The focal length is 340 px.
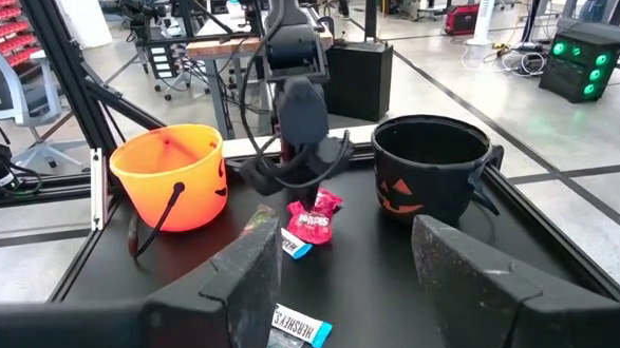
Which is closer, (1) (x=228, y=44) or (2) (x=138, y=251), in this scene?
(2) (x=138, y=251)

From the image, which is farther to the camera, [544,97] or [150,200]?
[544,97]

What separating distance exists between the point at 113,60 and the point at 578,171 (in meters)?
5.026

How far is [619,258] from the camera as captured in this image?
58.19 inches

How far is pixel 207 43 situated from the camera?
1.851 meters

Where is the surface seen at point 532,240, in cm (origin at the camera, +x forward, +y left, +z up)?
(52.0, -34.2, -10.3)

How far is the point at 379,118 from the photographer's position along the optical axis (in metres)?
2.766

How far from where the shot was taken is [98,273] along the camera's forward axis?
1.689 feet

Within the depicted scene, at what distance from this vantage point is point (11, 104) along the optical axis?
6.473ft

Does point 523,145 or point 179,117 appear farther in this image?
point 179,117

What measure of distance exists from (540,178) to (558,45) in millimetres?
1710

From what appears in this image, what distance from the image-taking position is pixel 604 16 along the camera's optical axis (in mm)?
2959

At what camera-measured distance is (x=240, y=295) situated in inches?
2.59

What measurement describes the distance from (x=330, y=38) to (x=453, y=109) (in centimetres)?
153.8

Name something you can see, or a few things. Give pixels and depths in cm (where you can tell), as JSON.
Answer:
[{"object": "orange bowl", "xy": [179, 174], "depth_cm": 49.6}, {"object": "black pumpkin-face bowl", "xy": [431, 165]}]

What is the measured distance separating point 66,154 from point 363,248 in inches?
105.45

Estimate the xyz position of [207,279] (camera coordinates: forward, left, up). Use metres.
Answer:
(0.066, 0.020, -0.020)

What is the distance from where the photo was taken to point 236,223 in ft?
1.946
